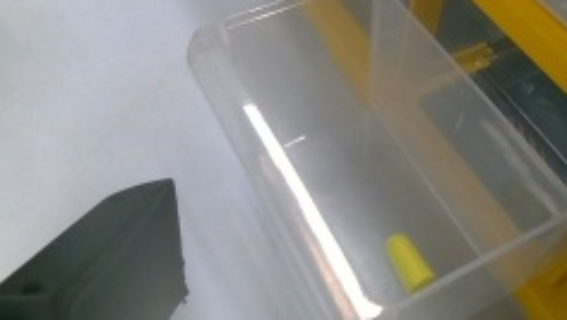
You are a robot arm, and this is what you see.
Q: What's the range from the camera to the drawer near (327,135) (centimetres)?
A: 28.2
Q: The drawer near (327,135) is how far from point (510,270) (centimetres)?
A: 14.1
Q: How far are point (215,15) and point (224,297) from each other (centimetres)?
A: 18.6
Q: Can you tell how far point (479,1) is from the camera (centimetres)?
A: 17.8
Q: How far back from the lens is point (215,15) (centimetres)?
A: 34.2
